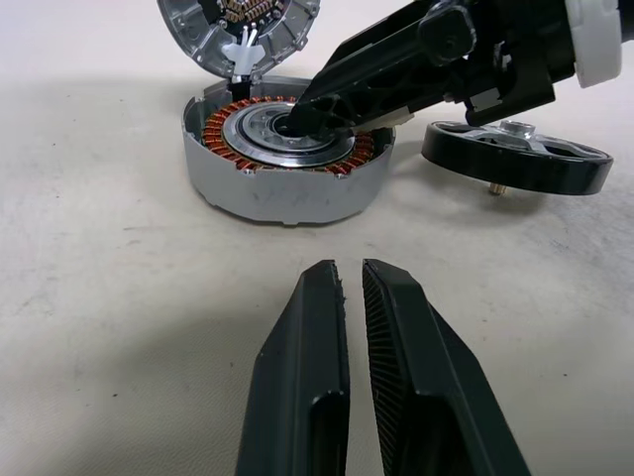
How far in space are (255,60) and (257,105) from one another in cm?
2.5

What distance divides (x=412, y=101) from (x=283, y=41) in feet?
0.32

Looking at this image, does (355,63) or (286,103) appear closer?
(355,63)

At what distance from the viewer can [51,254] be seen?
0.13 m

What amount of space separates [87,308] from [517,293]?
150mm

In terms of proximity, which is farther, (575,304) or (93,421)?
(575,304)

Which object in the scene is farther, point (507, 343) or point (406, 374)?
point (507, 343)

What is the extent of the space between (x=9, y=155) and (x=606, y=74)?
0.23m

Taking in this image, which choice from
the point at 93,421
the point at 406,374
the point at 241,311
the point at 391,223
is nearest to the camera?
the point at 406,374

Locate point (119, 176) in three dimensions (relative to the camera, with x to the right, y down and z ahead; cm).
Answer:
(-8.8, -2.8, 17.2)

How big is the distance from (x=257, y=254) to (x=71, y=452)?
3.14 inches

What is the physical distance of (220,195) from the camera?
6.05 inches

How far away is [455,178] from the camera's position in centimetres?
20.3

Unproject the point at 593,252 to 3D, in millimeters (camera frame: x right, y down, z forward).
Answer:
(122, 6, 172)

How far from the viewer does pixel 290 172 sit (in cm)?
13.7

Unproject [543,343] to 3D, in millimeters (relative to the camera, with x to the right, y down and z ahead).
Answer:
(76, 35, 131)

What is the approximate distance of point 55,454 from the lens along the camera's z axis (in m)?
0.09

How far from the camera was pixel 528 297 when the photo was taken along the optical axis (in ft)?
0.48

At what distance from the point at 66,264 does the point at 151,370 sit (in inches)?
2.12

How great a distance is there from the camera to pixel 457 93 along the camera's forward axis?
5.25 inches

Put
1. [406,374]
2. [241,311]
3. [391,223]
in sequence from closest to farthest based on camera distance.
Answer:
[406,374] → [241,311] → [391,223]

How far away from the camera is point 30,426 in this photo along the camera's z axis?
0.308 ft

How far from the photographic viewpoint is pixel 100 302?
4.81 inches
